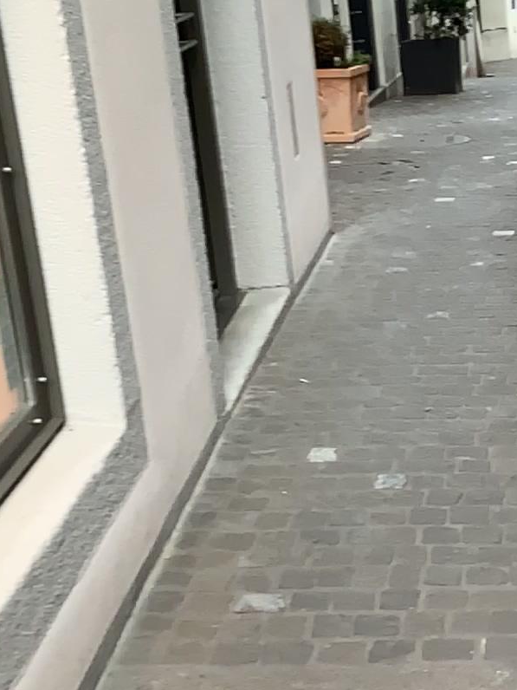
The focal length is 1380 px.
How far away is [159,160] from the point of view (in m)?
3.61

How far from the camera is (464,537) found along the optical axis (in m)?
3.31

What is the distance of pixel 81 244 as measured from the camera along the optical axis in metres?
3.09

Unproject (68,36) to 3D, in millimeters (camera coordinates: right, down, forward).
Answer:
(-407, -662, 2984)

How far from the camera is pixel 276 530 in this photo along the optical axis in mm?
3468

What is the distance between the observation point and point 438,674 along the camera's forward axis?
273cm

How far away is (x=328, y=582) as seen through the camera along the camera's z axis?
10.4ft

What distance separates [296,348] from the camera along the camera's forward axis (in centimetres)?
493

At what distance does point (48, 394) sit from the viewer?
3.18 m

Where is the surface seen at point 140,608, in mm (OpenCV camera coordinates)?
(-263, 591, 3140)

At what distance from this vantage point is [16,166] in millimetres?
3000
